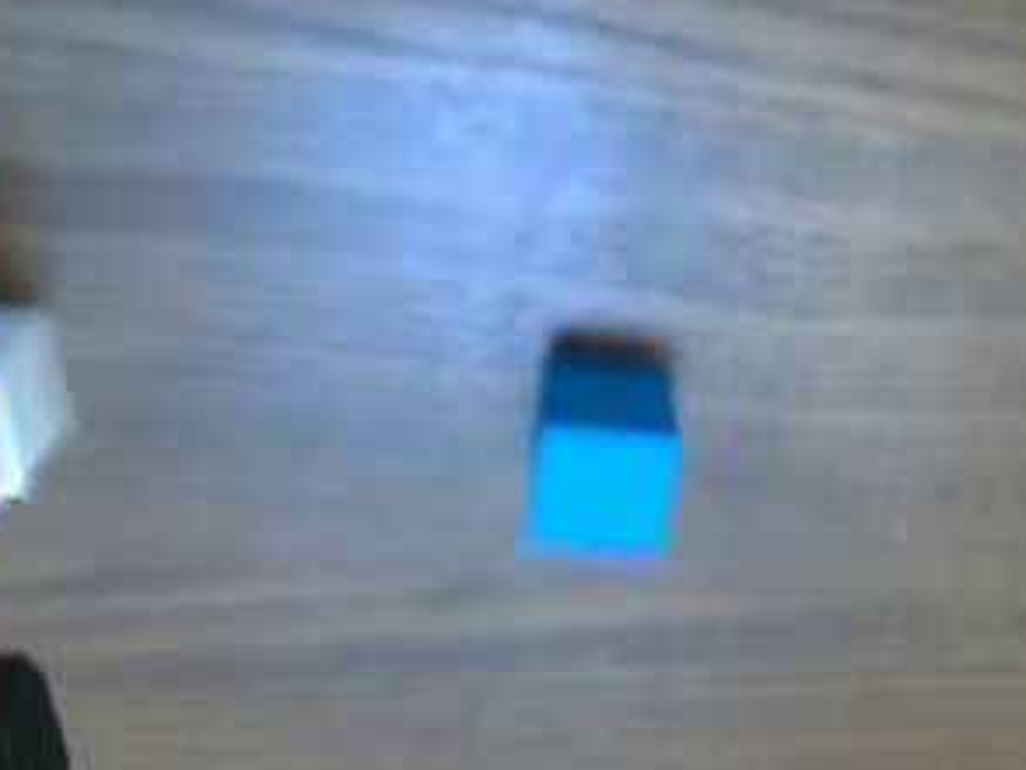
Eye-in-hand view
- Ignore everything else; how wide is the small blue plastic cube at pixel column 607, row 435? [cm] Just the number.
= 2.6
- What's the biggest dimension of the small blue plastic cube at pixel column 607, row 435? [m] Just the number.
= 0.037
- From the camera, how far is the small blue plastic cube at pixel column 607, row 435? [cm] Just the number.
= 20.5
